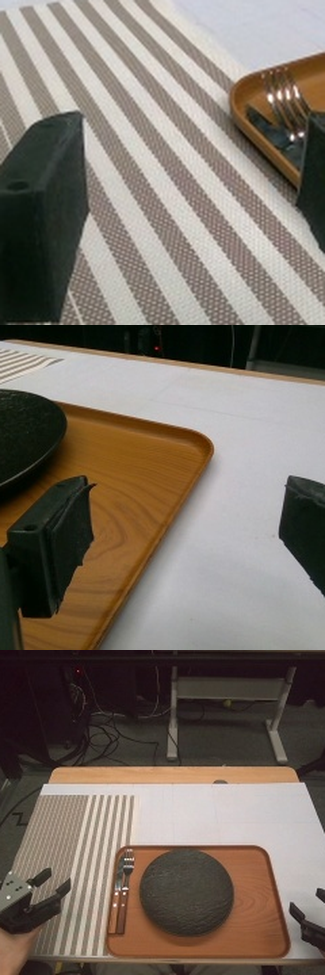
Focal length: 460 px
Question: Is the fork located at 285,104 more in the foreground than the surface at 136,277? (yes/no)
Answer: no

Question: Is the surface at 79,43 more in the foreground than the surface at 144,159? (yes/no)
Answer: no

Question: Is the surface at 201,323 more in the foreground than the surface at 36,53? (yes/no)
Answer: yes

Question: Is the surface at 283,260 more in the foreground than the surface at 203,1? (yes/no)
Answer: yes

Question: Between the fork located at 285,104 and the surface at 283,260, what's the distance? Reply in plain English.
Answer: roughly 114 mm

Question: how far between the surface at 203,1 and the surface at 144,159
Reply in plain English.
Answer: It's about 194 mm.

